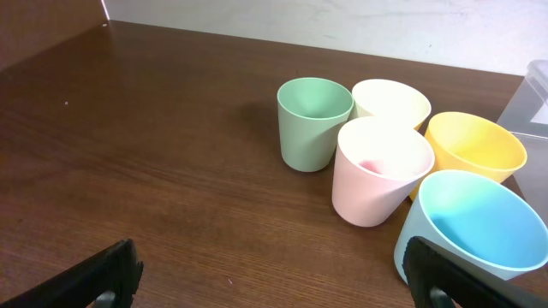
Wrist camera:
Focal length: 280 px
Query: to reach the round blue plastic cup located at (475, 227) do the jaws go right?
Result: yes
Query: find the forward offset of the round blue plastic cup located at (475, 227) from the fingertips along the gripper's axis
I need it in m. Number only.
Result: 0.101
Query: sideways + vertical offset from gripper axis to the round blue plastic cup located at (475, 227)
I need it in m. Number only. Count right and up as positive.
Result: 0.160, -0.076
